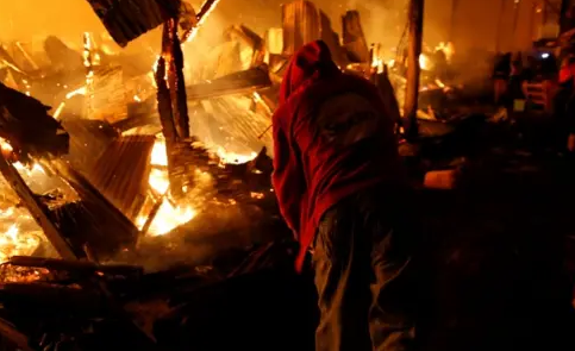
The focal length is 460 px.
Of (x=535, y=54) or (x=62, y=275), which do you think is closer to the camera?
(x=62, y=275)

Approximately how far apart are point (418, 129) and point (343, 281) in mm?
9311

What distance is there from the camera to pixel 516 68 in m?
18.3

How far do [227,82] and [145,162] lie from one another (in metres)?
2.31

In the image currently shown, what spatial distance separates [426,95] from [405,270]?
15.9m

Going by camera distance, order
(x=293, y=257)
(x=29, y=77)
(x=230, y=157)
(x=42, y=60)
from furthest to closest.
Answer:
1. (x=42, y=60)
2. (x=29, y=77)
3. (x=230, y=157)
4. (x=293, y=257)

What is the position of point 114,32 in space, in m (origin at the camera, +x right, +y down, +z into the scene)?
(-2.18, -1.80, 5.72)

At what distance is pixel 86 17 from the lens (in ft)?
58.6

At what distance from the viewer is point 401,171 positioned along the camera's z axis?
9.81 feet

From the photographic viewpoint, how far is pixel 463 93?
19.9 meters

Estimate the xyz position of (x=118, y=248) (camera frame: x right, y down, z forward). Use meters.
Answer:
(-2.08, 0.89, 5.61)

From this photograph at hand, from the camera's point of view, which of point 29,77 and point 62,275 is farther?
point 29,77

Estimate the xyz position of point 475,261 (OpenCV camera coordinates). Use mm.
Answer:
(2062, 941, 5216)

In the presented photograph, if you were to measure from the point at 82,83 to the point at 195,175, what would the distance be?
597 cm

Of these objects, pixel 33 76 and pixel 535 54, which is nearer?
pixel 33 76

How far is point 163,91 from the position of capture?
635 centimetres

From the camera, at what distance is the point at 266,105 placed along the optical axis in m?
9.85

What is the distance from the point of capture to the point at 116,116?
861 cm

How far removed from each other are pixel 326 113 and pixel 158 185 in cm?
453

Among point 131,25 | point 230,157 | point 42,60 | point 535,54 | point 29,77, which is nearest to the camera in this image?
point 131,25

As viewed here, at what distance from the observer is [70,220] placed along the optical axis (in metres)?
5.37

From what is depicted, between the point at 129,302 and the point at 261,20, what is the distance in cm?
2074

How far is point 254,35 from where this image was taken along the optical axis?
12.1 m
